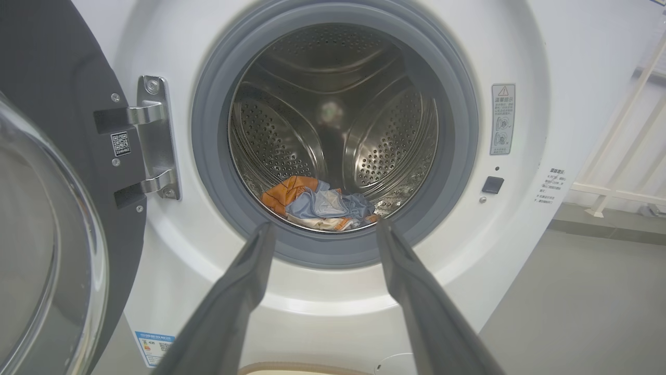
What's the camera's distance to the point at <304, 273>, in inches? Approximately 14.3 inches
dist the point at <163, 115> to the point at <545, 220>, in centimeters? Approximately 46.1 centimeters
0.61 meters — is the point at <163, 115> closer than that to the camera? Yes
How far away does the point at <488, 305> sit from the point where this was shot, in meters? Approximately 0.376 meters
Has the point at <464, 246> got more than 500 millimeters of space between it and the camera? No
